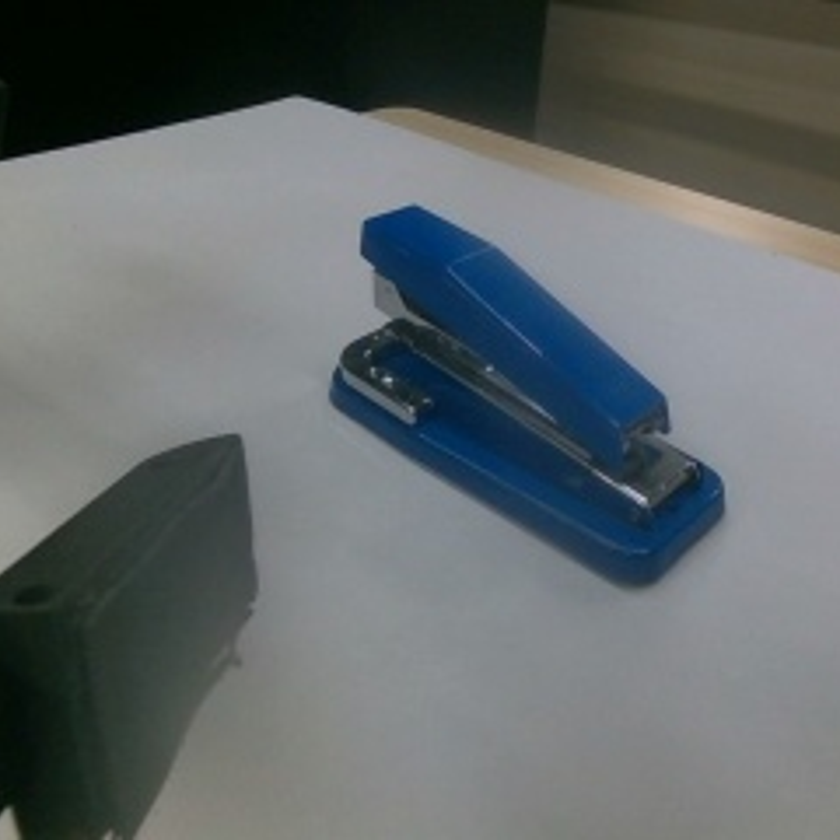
* **depth of the blue stapler (mm):** 230
* **the blue stapler grip opening (mm):** 59
* **length (the blue stapler) (mm):** 130
